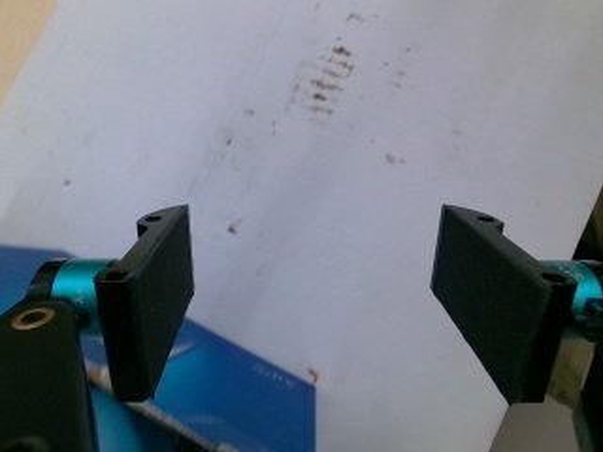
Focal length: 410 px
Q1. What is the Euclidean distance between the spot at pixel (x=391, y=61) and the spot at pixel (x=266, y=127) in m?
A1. About 0.119 m.

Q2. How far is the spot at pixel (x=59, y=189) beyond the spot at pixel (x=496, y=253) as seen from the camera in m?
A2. About 0.261 m.

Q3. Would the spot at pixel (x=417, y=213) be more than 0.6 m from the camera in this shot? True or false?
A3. False.

